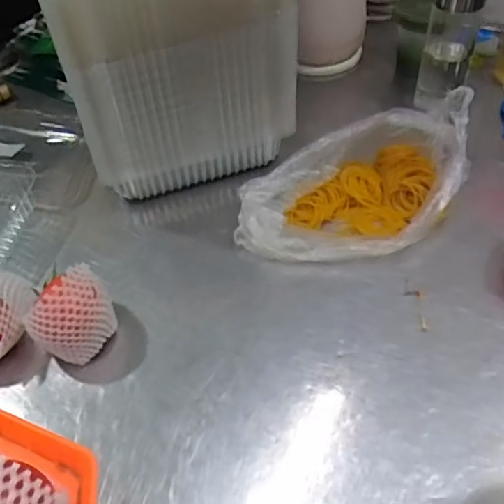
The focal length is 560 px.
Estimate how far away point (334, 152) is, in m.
0.62
